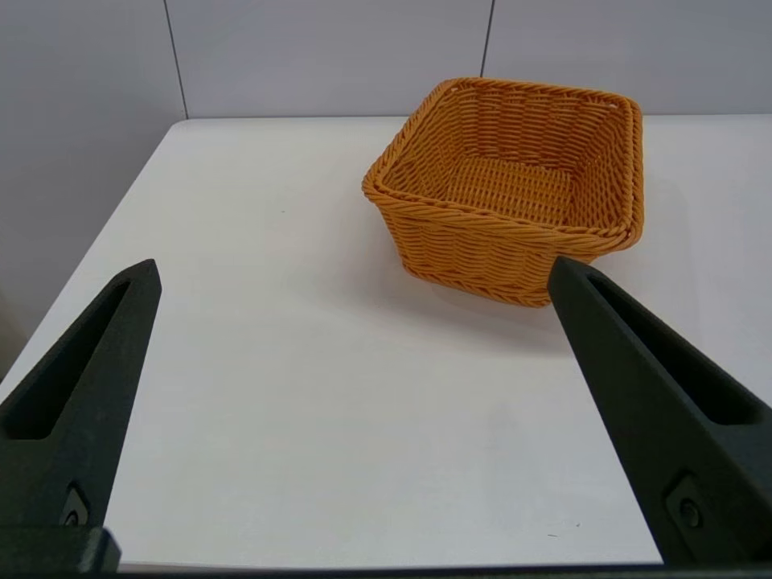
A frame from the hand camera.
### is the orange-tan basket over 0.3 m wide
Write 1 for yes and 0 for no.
0

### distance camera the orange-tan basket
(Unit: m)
0.541 m

